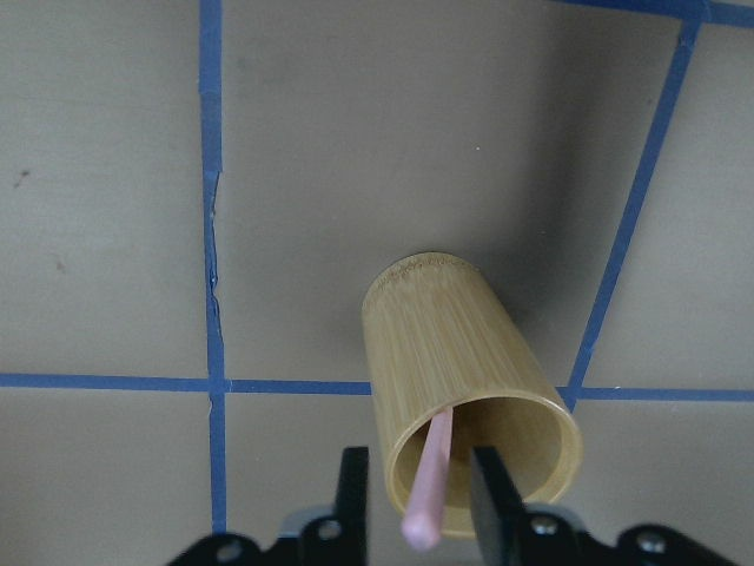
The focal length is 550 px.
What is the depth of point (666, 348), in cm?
36.6
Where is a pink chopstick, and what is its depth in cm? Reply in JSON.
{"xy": [425, 485], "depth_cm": 14.4}
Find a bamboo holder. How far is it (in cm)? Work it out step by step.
Pixel: (452, 342)
Opposite edges: (377, 425), (532, 356)
Apparent size = sqrt((532 - 377)^2 + (425 - 356)^2) = 170 px
Physical size: about 7.4 cm
Distance = focal length * physical size / apparent size = 550 * 7.4 / 170 = 23.9 cm
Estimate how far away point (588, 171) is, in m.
0.30
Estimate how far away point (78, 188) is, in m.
0.28
